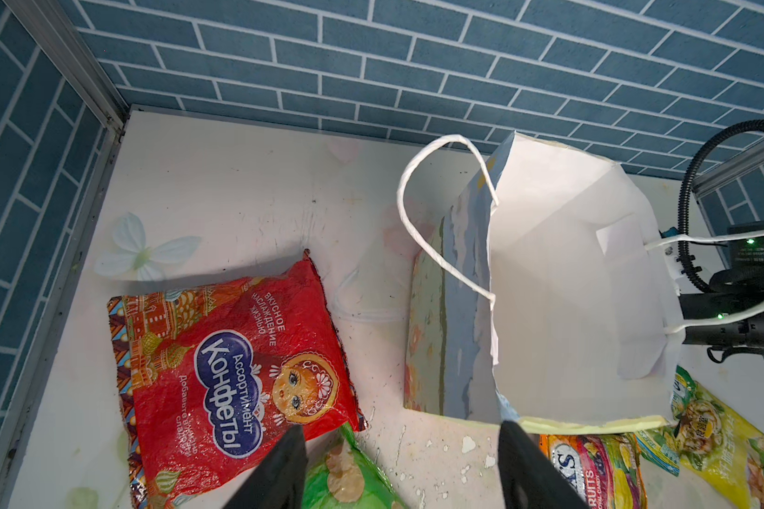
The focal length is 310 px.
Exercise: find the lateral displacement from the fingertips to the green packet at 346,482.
Left by 0.060m
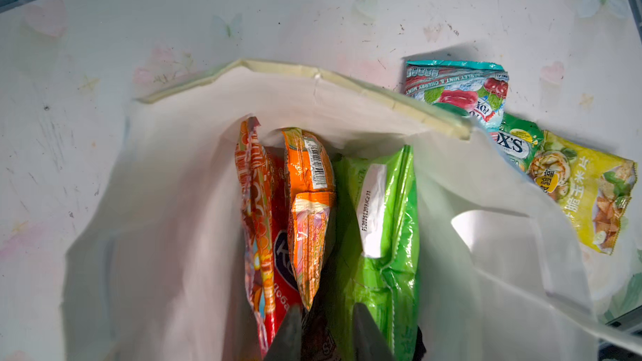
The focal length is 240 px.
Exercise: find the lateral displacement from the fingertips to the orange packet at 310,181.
Left by 0.010m
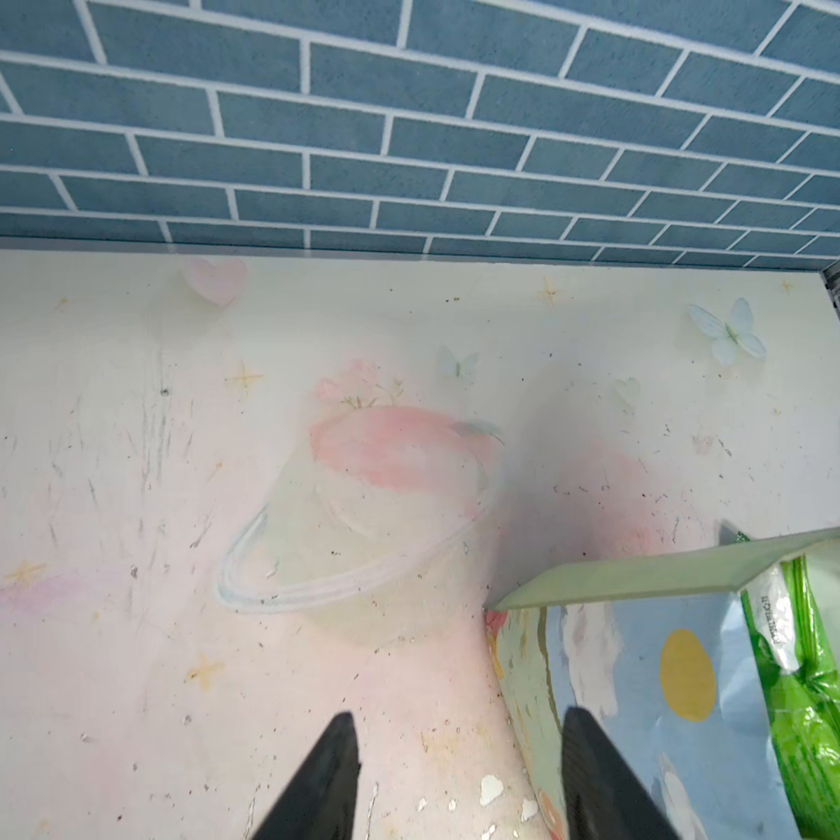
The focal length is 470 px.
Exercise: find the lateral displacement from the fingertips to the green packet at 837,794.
Right by 0.187m
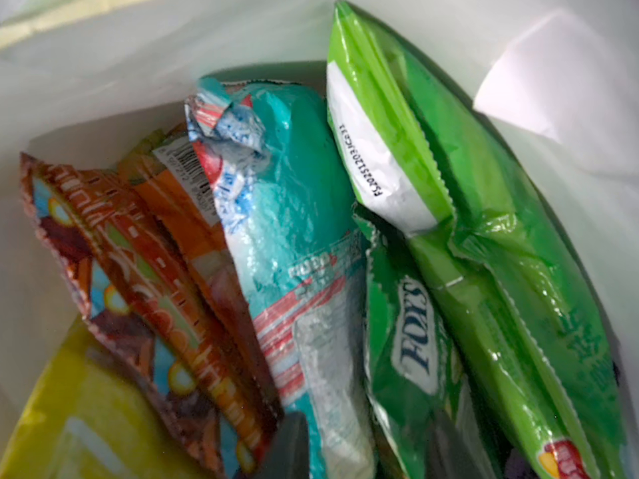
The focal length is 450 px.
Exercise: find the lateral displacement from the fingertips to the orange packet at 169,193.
Left by 0.067m
